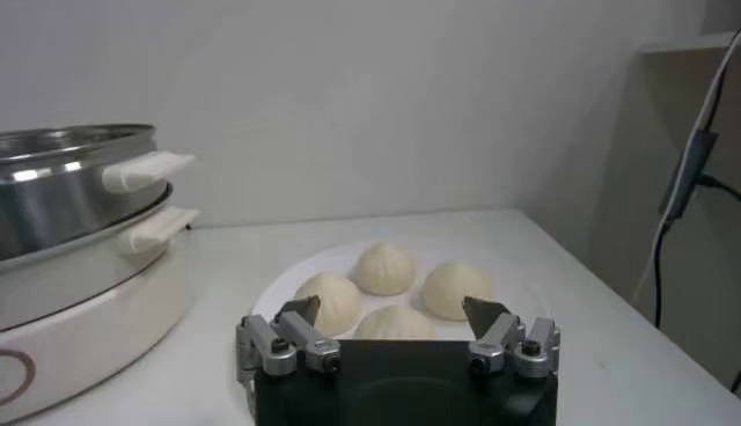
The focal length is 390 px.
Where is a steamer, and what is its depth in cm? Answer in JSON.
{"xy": [80, 185], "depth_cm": 31.3}
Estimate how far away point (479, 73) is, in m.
0.648
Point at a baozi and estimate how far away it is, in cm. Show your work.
Location: (384, 269)
Edge pixels: (359, 257), (411, 285)
Apparent size = sqrt((411 - 359)^2 + (285 - 257)^2) = 59 px
Actual size: about 7.4 cm
Depth = focal length * actual size / apparent size = 390 * 7.4 / 59 = 48.9 cm
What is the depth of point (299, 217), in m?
0.735
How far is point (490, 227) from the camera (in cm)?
65.2
